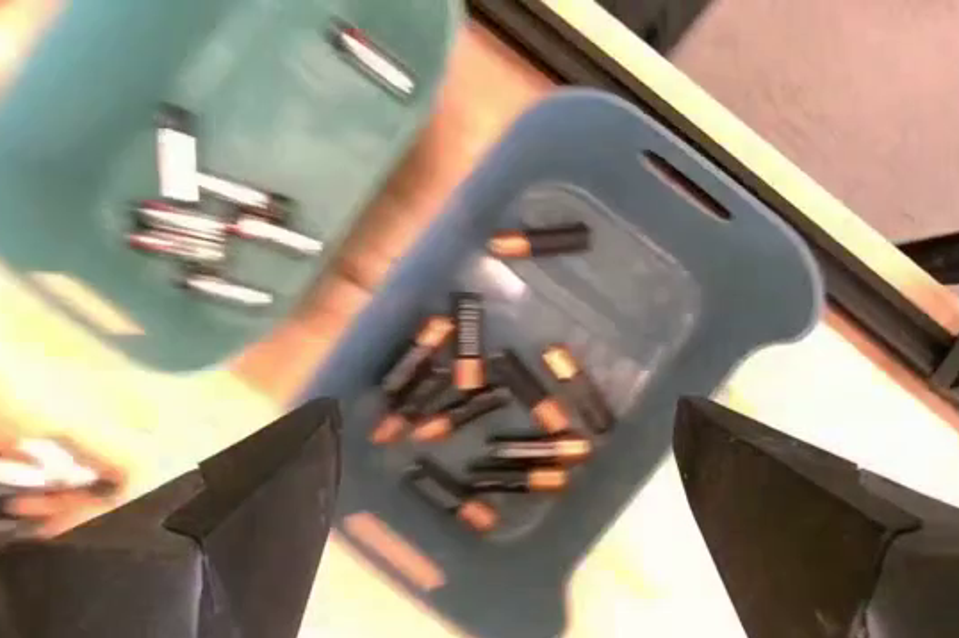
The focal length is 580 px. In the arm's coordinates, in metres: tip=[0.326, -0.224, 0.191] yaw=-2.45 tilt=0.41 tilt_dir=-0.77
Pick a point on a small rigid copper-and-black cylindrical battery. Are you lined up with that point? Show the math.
Small rigid copper-and-black cylindrical battery: at (548, 412)
Spot straight below the gripper: (490, 384)
Offset right in the picture: about 0.028 m
Offset up in the picture: about -0.014 m
Picture right, in the arm's axes = (cos(yaw), sin(yaw)) = (cos(-2.45), sin(-2.45)) = (-0.770, -0.638)
Picture up, in the arm's axes = (-sin(yaw), cos(yaw)) = (0.638, -0.770)
Move = offset right * picture right + offset up * picture up = 0.028 * (-0.770, -0.638) + (-0.014) * (0.638, -0.770) = (-0.030, -0.007) m
Goal = tip + move = (0.326, -0.224) + (-0.030, -0.007) = (0.296, -0.231) m
Length of the move = sqrt((-0.030)^2 + (-0.007)^2) = 0.031 m
Lined up (within 0.02 m)? 0.031 >= 0.02, so no
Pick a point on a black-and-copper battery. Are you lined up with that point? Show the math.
Black-and-copper battery: at (560, 239)
Spot straight below the gripper: (490, 384)
Offset right in the picture: about 0.034 m
Offset up in the picture: about 0.072 m
Picture right, in the arm's axes = (cos(yaw), sin(yaw)) = (cos(-2.45), sin(-2.45)) = (-0.770, -0.638)
Picture up, in the arm's axes = (-sin(yaw), cos(yaw)) = (0.638, -0.770)
Move = offset right * picture right + offset up * picture up = 0.034 * (-0.770, -0.638) + 0.072 * (0.638, -0.770) = (0.020, -0.077) m
Goal = tip + move = (0.326, -0.224) + (0.020, -0.077) = (0.346, -0.301) m
Length of the move = sqrt(0.020^2 + (-0.077)^2) = 0.080 m
Lined up (within 0.02 m)? 0.080 >= 0.02, so no
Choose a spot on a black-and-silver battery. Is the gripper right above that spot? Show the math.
Black-and-silver battery: at (177, 143)
Spot straight below the gripper: (490, 384)
Offset right in the picture: about -0.162 m
Offset up in the picture: about 0.123 m
Picture right, in the arm's axes = (cos(yaw), sin(yaw)) = (cos(-2.45), sin(-2.45)) = (-0.770, -0.638)
Picture up, in the arm's axes = (-sin(yaw), cos(yaw)) = (0.638, -0.770)
Move = offset right * picture right + offset up * picture up = -0.162 * (-0.770, -0.638) + 0.123 * (0.638, -0.770) = (0.203, 0.009) m
Goal = tip + move = (0.326, -0.224) + (0.203, 0.009) = (0.529, -0.215) m
Length of the move = sqrt(0.203^2 + 0.009^2) = 0.203 m
Lined up (within 0.02 m)? 0.203 >= 0.02, so no
